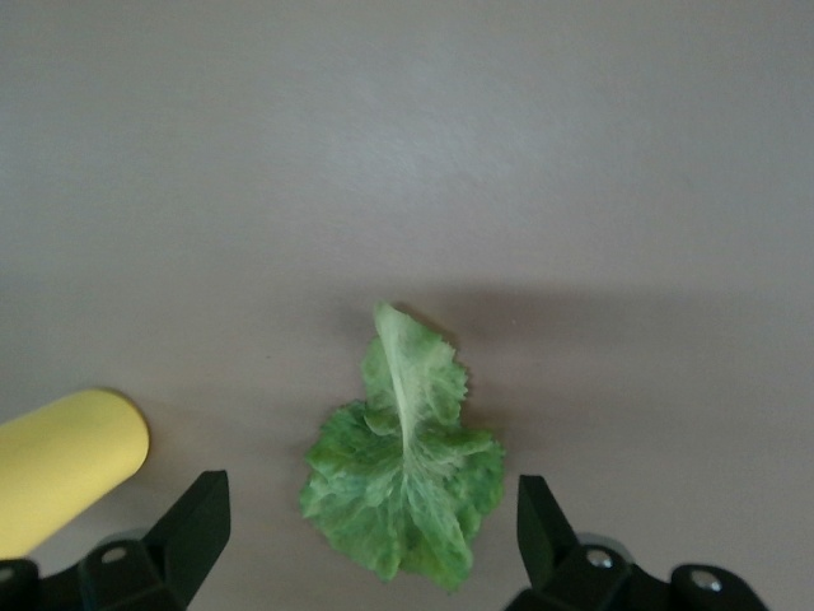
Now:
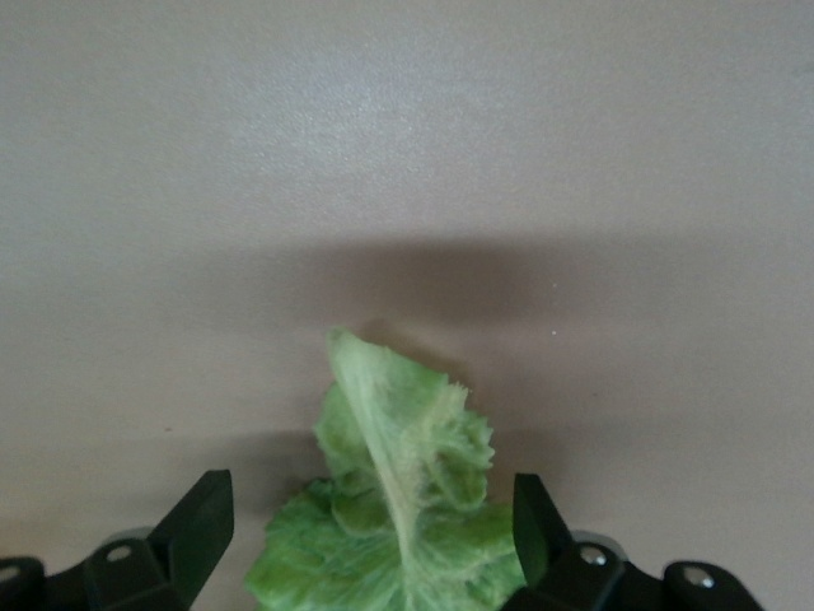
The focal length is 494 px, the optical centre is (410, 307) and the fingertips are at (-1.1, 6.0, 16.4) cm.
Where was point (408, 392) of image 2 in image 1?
[417, 342]
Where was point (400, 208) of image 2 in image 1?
[425, 235]
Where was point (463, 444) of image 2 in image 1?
[448, 382]
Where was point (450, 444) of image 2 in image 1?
[440, 381]
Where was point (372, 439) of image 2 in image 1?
[394, 371]
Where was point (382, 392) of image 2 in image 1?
[402, 341]
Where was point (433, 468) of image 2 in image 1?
[428, 394]
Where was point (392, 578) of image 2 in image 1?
[396, 463]
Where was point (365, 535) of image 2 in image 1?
[382, 433]
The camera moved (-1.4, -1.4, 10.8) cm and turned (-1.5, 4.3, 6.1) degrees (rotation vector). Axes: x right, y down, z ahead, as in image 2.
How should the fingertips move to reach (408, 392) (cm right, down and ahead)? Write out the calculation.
In image 1: (417, 342)
Lens distortion: small
Corrected for the turn = (417, 342) rotated by (1.5, -4.3, -6.1) degrees = (383, 330)
Shift in y = 330 - 392 = -62 px
Pixels from centre = 330 - 307 = 23 px
Depth = (focal length · move down - pixels from centre · move ahead) / shift = (494 · (-1.4) - 23 · 10.8) / (-62) = (-691.6 - 248.4) / (-62) = -940 / (-62) = 15.2 cm
Right of the camera = (x - centre x) · depth / focal length = (408 - 410) · 15.2 / 494 = -0.1 cm
Down from the camera = (y - centre y) · depth / focal length = (392 - 307) · 15.2 / 494 = 2.6 cm
From the fingertips = (right, down, depth) - fingertips = (-0.1, 2.6, 15.2) - (-1.1, 6.0, 16.4) = (1.0, -3.4, -1.2) cm
Is that point where the fingertips would close? no
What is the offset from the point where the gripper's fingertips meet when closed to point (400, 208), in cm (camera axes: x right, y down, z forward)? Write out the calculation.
In image 1: (425, 235)
Lens distortion: small
Corrected for the turn = (425, 235) rotated by (1.5, -4.3, -6.1) degrees = (379, 222)
Shift in x = 379 - 400 = -21 px
Pixels from centre = 379 - 410 = -31 px
Depth = (focal length · move right - pixels from centre · move ahead) / shift = (494 · (-1.4) - (-31) · 10.8) / (-21) = (-691.6 - (-334.8)) / (-21) = -356.8 / (-21) = 17.0 cm
Right of the camera = (x - centre x) · depth / focal length = (400 - 410) · 17.0 / 494 = -0.3 cm
Down from the camera = (y - centre y) · depth / focal length = (208 - 307) · 17.0 / 494 = -3.4 cm
From the fingertips = (right, down, depth) - fingertips = (-0.3, -3.4, 17.0) - (-1.1, 6.0, 16.4) = (0.8, -9.4, 0.6) cm
Is that point where the fingertips would close? no
